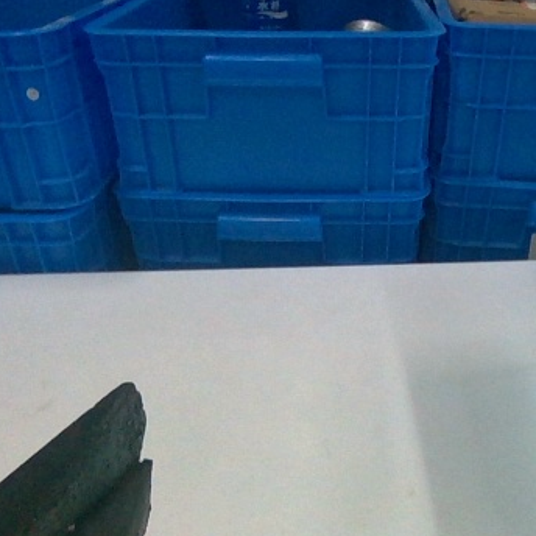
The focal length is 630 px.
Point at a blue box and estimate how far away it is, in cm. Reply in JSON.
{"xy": [315, 108], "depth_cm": 57.6}
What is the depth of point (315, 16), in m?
0.915
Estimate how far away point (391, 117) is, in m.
0.585
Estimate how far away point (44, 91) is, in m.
0.525
